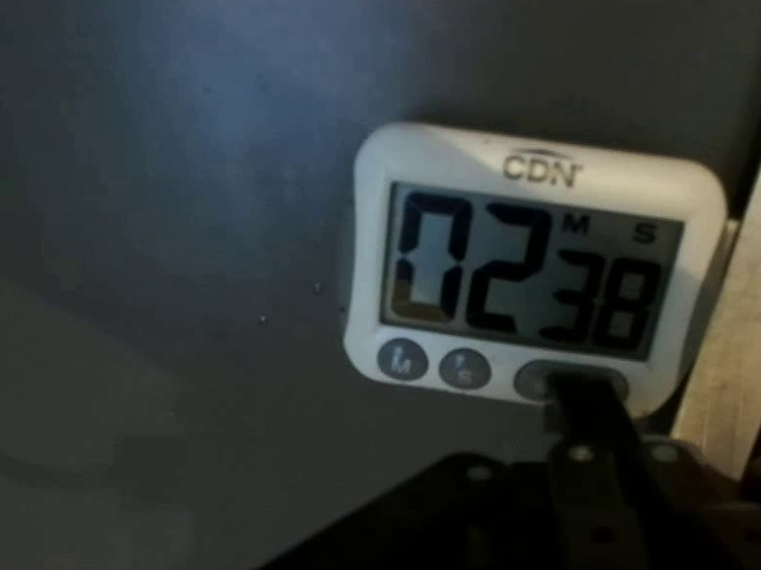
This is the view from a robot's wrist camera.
The width across the CDN timer works out to 77mm.
The camera depth at the wide oval button is 170mm.
Looking through the camera, the CDN timer is about 152mm away.
